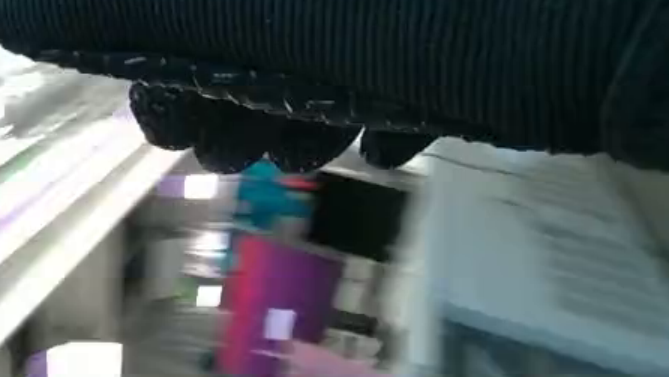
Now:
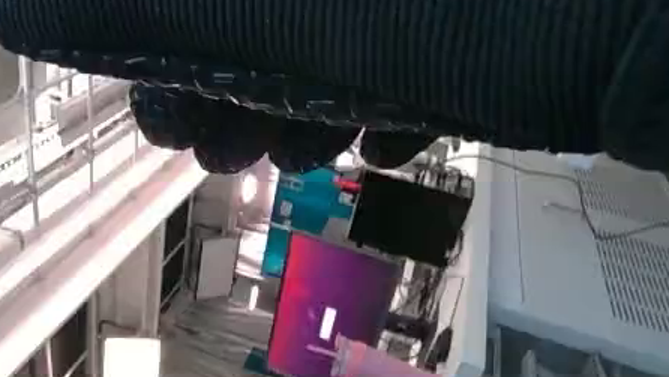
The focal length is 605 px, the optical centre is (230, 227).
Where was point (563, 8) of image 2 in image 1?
on the gripper
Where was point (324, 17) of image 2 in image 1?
on the gripper
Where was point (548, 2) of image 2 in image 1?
on the gripper
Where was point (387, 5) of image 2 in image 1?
on the gripper
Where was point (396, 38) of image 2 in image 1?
on the gripper
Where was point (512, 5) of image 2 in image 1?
on the gripper
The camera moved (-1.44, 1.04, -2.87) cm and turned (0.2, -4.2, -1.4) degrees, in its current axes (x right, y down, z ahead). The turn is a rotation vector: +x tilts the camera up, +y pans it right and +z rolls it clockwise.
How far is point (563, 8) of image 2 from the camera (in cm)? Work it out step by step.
Same point in image 1: it moves with the camera, so can't triangulate
Estimated depth ~ 5.4 cm
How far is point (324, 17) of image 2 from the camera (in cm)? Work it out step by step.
Same point in image 1: it moves with the camera, so can't triangulate
Estimated depth ~ 6.2 cm
